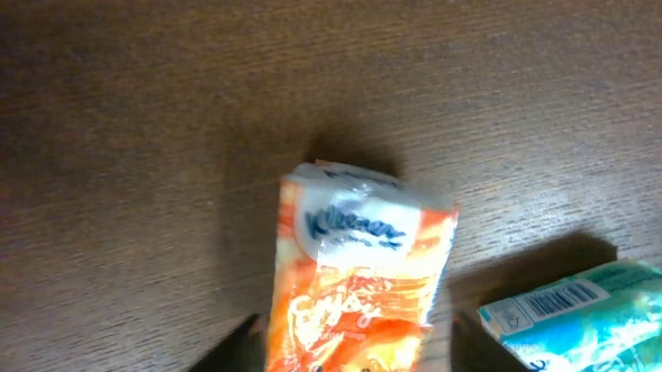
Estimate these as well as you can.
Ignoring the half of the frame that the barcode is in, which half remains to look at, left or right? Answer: Left.
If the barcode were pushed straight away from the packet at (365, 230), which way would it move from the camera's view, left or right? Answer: Right.
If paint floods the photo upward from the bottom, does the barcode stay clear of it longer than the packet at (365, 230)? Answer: No.
